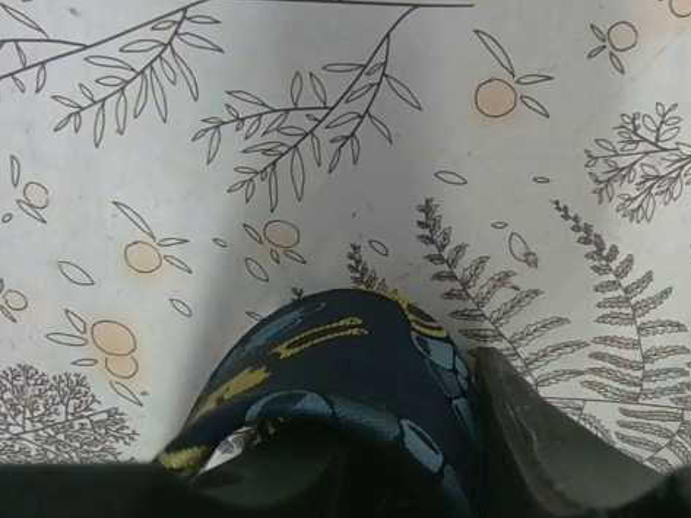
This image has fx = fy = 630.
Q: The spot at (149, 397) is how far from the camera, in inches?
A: It's roughly 6.6 in from the lens.
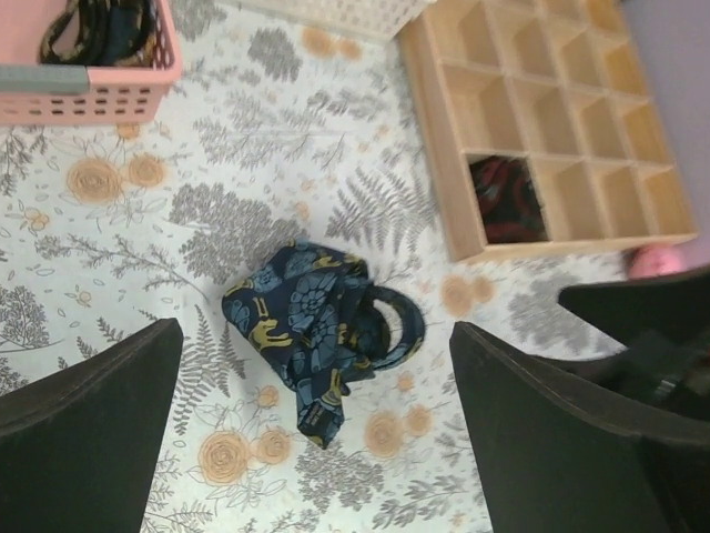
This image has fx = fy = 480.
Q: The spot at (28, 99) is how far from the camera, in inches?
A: It's roughly 12.2 in from the lens.
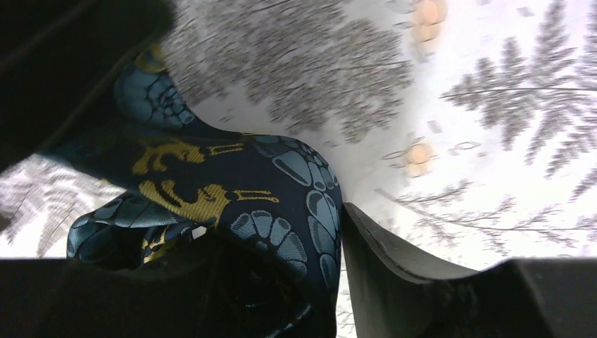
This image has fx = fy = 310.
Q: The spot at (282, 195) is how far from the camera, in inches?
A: It's roughly 4.2 in from the lens.
